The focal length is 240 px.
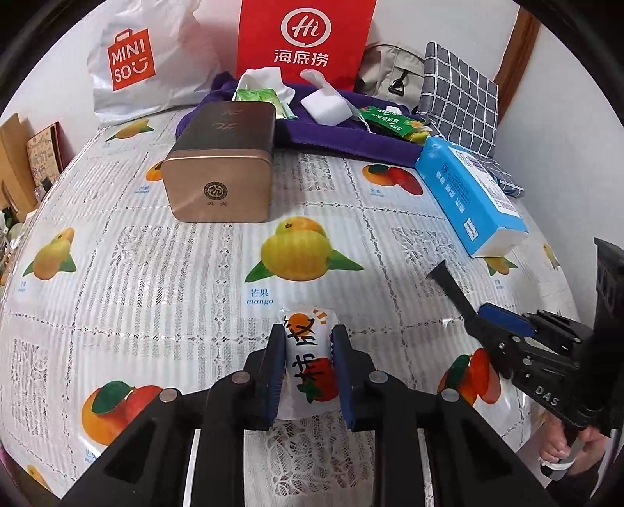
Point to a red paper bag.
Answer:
(306, 39)

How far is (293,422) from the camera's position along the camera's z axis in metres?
0.116

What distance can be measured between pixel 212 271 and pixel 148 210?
0.098m

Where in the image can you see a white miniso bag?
(132,66)

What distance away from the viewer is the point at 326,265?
0.178 metres

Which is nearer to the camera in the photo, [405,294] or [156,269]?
[156,269]

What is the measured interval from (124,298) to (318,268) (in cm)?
14.5

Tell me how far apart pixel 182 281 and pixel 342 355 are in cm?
11.8

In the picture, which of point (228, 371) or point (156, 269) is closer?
point (228, 371)

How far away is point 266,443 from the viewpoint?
4.21 inches

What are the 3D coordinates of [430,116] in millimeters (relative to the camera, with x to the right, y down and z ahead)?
(233, -295, 342)

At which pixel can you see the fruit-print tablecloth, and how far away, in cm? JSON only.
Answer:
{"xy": [116, 273], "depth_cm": 14.1}

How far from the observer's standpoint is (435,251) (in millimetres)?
209

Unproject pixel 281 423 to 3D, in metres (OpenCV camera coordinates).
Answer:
(-0.015, 0.086, 0.115)

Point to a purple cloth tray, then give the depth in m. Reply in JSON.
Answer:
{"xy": [343, 140], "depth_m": 0.244}

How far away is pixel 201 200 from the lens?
0.528ft

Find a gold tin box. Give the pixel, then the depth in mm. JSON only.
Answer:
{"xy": [220, 171], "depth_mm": 144}

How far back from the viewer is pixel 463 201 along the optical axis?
21.3cm

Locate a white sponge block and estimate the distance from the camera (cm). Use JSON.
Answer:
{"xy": [325, 109], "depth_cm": 26.9}

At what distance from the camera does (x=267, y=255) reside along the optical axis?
17.4cm

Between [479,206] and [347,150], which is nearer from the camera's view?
[479,206]

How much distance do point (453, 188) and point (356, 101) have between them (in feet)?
0.909

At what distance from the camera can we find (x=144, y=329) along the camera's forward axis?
126 millimetres
